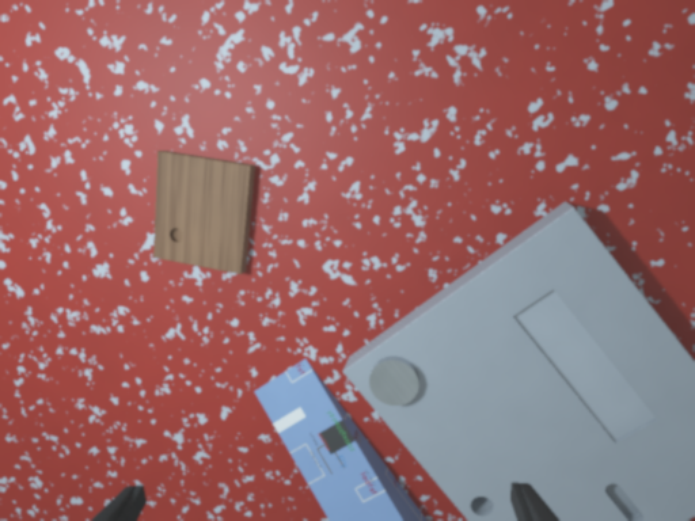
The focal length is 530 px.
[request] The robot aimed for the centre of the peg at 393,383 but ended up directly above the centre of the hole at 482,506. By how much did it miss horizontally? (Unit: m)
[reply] 0.11
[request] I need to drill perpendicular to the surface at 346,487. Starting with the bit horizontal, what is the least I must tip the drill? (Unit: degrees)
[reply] 77
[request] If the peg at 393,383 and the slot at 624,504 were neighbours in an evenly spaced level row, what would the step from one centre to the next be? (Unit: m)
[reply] 0.17
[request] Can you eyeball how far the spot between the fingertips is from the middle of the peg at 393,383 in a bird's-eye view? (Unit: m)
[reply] 0.10
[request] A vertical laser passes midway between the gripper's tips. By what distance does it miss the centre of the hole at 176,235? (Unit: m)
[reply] 0.17
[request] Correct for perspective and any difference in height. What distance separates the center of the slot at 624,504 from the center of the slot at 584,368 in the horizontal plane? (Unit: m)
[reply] 0.10
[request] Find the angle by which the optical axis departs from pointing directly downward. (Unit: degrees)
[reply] 18
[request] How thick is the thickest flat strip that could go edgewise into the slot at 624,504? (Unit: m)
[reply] 0.01
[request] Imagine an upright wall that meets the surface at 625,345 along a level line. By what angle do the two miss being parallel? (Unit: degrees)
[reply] 90
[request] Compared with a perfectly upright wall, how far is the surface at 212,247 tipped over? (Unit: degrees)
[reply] 90
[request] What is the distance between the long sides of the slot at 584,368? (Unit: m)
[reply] 0.03
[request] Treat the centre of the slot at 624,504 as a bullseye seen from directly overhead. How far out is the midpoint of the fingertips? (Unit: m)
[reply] 0.23
